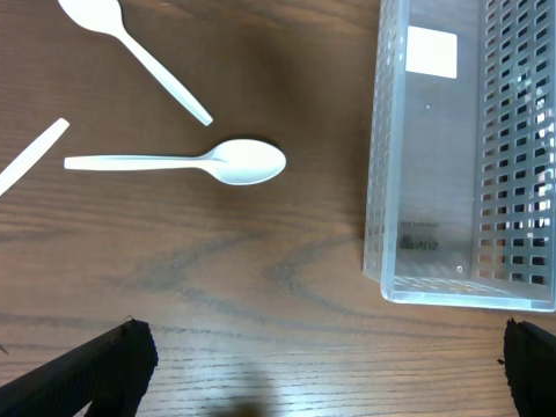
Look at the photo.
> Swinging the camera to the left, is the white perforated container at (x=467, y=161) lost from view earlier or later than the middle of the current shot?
earlier
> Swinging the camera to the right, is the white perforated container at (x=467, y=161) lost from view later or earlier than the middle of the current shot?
later
